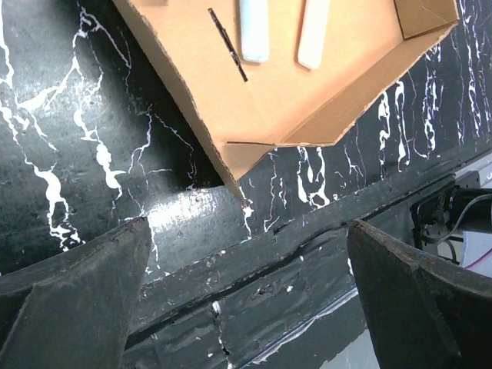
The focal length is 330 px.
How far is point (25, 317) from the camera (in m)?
0.069
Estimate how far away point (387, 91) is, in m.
0.390
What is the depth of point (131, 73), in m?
0.217
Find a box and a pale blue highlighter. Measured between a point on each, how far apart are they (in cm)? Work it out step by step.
Box: pixel (257, 108), depth ~ 27.6 cm
Pale blue highlighter: pixel (253, 31), depth ~ 26.1 cm
Gap in the image plane ~ 5.7 cm
Depth gap = 27.6 - 26.1 = 1.5 cm
Total distance = sqrt(gap in the image plane**2 + depth gap**2) = sqrt(5.7**2 + 1.5**2) = 5.9 cm
